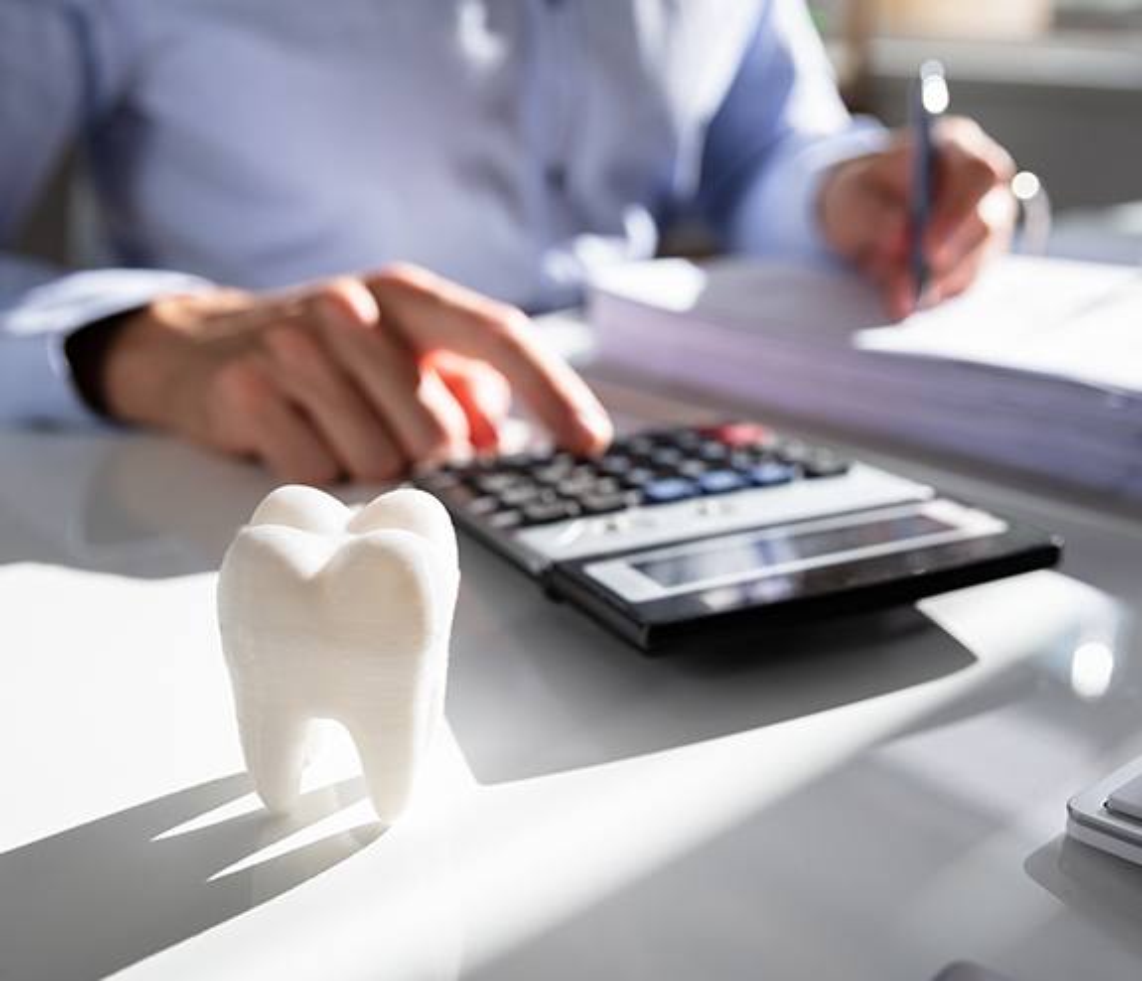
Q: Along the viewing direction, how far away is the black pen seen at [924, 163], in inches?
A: around 35.0 inches
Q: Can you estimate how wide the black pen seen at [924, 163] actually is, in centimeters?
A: around 0.9 centimeters
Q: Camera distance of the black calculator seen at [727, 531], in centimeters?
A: around 65.0 centimeters
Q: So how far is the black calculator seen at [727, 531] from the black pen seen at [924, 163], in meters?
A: around 0.301 meters
